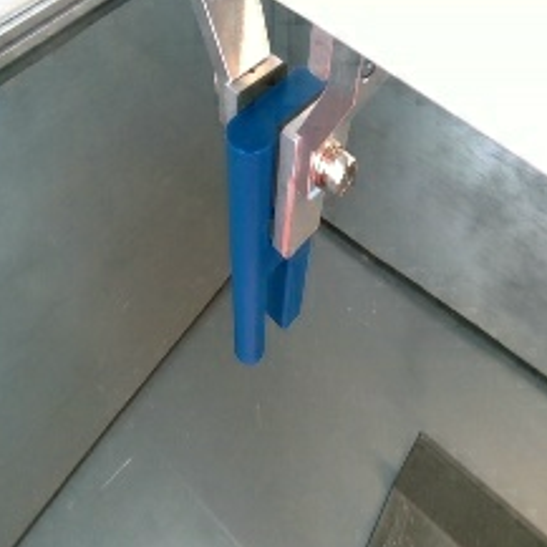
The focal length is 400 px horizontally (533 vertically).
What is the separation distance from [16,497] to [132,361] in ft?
0.376

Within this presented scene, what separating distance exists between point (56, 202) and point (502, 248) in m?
0.389

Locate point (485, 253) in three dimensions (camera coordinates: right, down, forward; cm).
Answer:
(19.7, -1.4, 38.0)

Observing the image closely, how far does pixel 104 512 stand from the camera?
0.986 feet

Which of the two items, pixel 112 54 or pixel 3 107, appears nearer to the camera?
pixel 3 107

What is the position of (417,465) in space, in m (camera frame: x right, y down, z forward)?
(0.110, 0.111, 0.306)

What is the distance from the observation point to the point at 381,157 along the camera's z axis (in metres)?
0.418

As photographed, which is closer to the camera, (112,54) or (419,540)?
(419,540)

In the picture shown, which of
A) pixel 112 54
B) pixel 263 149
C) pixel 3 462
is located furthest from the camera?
pixel 112 54

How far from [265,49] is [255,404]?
26.1 cm

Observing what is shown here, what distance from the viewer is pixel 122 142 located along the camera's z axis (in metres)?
0.335

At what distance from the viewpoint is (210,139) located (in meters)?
0.390

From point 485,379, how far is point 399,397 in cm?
8.2

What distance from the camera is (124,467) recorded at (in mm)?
318

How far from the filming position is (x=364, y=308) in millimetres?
401

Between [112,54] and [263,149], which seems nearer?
[263,149]

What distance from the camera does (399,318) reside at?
39.7cm

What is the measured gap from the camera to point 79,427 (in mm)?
310

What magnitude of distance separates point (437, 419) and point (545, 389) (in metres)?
0.106

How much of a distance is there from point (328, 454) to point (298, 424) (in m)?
0.031

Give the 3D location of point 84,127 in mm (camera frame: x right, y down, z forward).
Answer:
(-155, -90, 316)

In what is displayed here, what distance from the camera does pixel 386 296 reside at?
41.0 centimetres

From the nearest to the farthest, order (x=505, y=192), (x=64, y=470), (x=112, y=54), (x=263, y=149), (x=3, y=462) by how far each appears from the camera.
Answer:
1. (x=263, y=149)
2. (x=3, y=462)
3. (x=64, y=470)
4. (x=112, y=54)
5. (x=505, y=192)
